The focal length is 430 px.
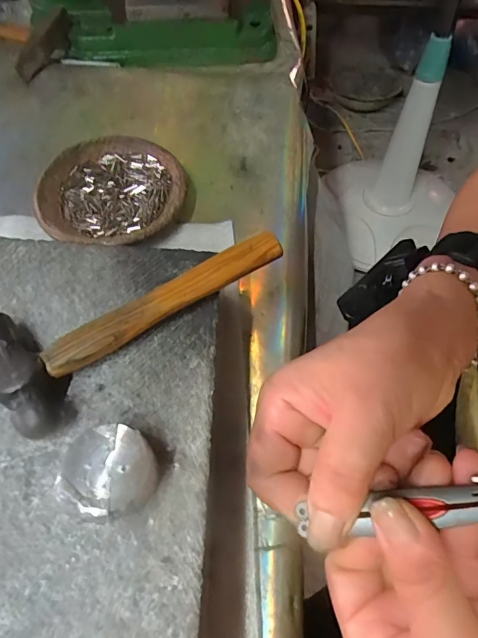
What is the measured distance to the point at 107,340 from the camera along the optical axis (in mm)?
202

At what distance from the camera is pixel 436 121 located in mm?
1247

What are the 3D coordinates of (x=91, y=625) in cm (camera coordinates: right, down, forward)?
(-5.4, 11.4, 16.0)

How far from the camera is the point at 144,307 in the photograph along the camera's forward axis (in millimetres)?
211

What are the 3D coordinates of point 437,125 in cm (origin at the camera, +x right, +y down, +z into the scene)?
(59.3, -57.9, 124.8)

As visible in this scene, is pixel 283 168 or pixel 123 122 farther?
pixel 123 122

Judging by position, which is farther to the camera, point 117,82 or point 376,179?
point 376,179

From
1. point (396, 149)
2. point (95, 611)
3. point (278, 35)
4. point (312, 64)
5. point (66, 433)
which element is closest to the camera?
point (95, 611)

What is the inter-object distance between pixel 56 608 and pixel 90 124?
370 millimetres

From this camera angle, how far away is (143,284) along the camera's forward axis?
234mm

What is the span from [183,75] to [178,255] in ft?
0.94

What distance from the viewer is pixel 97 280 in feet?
0.77

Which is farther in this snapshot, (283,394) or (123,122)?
(123,122)

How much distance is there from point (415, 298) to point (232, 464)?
0.14 meters

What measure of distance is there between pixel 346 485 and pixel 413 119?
87.4 centimetres

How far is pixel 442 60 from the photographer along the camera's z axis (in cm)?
72.6

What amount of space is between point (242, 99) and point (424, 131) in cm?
60.4

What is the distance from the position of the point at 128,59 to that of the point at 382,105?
99.4 centimetres

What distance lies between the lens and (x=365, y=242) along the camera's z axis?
0.94 meters

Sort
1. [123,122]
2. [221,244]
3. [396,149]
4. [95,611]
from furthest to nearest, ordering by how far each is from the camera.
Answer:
[396,149]
[123,122]
[221,244]
[95,611]

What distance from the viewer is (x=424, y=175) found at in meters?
1.09

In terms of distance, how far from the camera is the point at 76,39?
450mm

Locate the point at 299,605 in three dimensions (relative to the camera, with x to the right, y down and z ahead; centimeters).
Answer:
(3.2, 14.9, 22.0)
